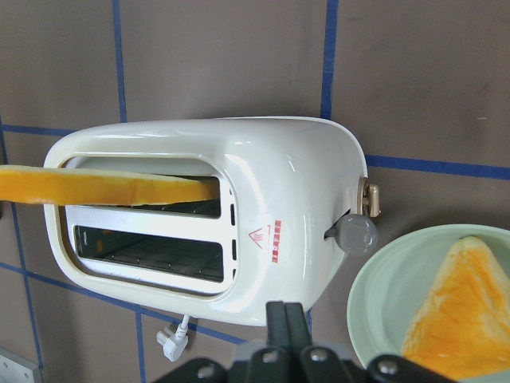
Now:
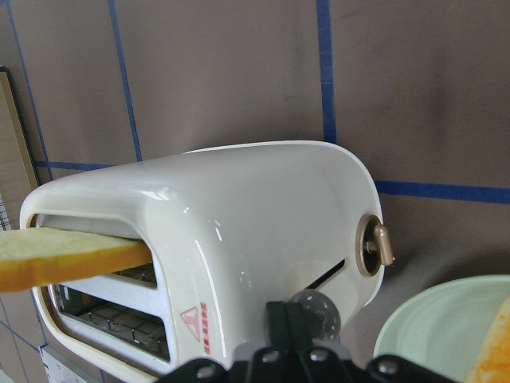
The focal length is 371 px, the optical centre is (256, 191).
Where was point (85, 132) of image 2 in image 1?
[59, 95]
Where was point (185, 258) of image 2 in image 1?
[264, 186]
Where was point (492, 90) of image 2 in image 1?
[455, 90]
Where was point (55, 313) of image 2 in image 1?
[74, 256]
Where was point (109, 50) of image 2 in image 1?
[104, 16]
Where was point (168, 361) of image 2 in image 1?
[220, 280]
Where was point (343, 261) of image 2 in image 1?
[350, 208]
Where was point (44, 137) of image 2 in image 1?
[0, 98]
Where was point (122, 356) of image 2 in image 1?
[162, 286]
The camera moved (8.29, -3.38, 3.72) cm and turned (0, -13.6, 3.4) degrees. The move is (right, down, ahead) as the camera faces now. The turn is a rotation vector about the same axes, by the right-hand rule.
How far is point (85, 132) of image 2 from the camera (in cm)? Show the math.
Same point in image 1: (59, 95)
Lens distortion: small
With the camera's turn undone = (59, 95) rotated by (0, 13.6, -3.4) degrees = (156, 112)
Parallax in x = 156 - 85 = 71 px
Pixels from centre = 156 - 256 = -100 px
Depth = (focal length · move right - pixels from centre · move ahead) / parallax = (371 · 8.29 - (-100) · 3.72) / 71 = (3075.59 - (-372)) / 71 = 3447.59 / 71 = 48.6 cm
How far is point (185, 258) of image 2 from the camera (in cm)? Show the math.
Same point in image 1: (264, 186)
Lens distortion: small
With the camera's turn undone = (264, 186) rotated by (0, 13.6, -3.4) degrees = (354, 183)
Parallax in x = 354 - 185 = 169 px
Pixels from centre = 354 - 256 = 98 px
Depth = (focal length · move right - pixels from centre · move ahead) / parallax = (371 · 8.29 - 98 · 3.72) / 169 = (3075.59 - 364.56) / 169 = 2711.03 / 169 = 16.0 cm
